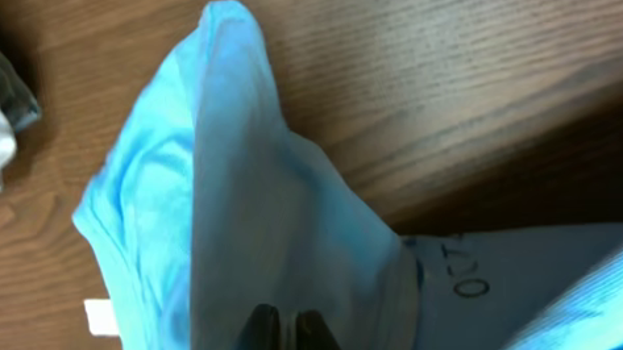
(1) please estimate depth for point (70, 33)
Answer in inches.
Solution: ~10.0 inches
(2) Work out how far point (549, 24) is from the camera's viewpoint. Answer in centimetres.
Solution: ~22.2 centimetres
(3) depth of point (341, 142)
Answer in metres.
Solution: ~0.247 metres
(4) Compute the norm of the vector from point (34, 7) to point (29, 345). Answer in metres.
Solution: ~0.241 metres
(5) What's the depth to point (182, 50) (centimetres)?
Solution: ~24.3 centimetres
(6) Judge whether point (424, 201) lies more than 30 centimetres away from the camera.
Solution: no
